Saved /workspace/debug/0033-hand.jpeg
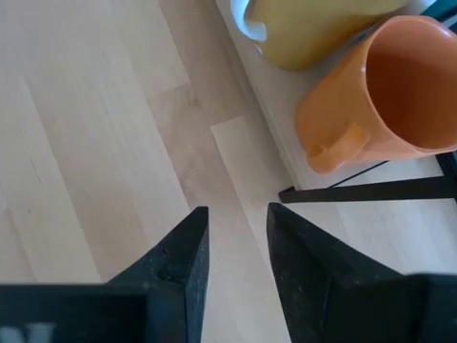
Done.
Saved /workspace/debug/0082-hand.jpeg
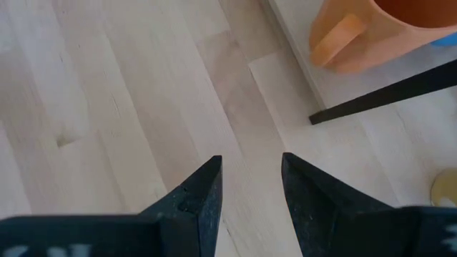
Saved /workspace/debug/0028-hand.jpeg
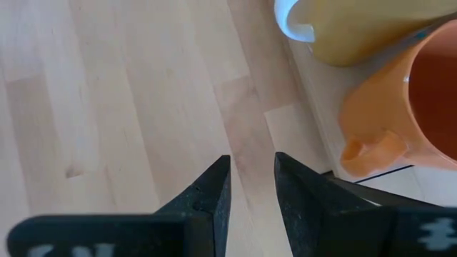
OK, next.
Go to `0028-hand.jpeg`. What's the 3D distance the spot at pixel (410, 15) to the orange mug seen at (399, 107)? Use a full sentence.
Going straight from the spot at pixel (410, 15) to the orange mug seen at (399, 107) covers 0.057 metres.
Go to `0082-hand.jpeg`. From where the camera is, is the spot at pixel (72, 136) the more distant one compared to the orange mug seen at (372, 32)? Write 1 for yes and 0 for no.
1
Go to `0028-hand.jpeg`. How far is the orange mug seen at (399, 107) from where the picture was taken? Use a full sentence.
From where the picture was taken, the orange mug seen at (399, 107) is about 0.126 metres away.
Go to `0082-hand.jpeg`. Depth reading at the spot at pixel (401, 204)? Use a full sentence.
From where the picture was taken, the spot at pixel (401, 204) is about 0.256 metres away.
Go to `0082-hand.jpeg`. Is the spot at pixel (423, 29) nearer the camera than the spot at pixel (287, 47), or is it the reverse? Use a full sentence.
The nearer to the camera, of the spot at pixel (423, 29) and the spot at pixel (287, 47), is the spot at pixel (423, 29).
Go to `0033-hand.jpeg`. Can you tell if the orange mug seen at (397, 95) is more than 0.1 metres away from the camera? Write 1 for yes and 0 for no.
1
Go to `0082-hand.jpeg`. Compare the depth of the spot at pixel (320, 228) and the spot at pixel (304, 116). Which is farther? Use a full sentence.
Given the spot at pixel (320, 228) and the spot at pixel (304, 116), the farther one from the lens is the spot at pixel (304, 116).
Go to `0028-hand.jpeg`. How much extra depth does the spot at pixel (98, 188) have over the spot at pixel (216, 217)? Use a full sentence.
The spot at pixel (98, 188) is more remote from the camera than the spot at pixel (216, 217) by 0.195 metres.
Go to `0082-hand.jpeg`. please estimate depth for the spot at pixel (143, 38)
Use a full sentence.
From the lens, the spot at pixel (143, 38) is about 0.274 metres away.
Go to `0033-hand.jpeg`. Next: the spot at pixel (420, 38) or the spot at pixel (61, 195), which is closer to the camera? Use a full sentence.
Of the spot at pixel (420, 38) and the spot at pixel (61, 195), the one in front from the camera's view is the spot at pixel (420, 38).
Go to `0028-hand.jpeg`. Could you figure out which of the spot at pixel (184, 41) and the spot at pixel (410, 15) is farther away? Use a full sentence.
Of the two, the spot at pixel (184, 41) and the spot at pixel (410, 15), the farther is the spot at pixel (184, 41).
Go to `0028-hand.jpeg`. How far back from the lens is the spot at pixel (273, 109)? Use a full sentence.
Relative to the camera, the spot at pixel (273, 109) sits at a depth of 0.265 metres.
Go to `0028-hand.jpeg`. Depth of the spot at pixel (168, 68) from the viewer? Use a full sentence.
The spot at pixel (168, 68) lies at roughly 0.272 metres from the camera.
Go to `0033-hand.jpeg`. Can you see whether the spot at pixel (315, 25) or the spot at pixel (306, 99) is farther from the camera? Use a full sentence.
Seen from the camera, of the spot at pixel (315, 25) and the spot at pixel (306, 99) the further one is the spot at pixel (306, 99).
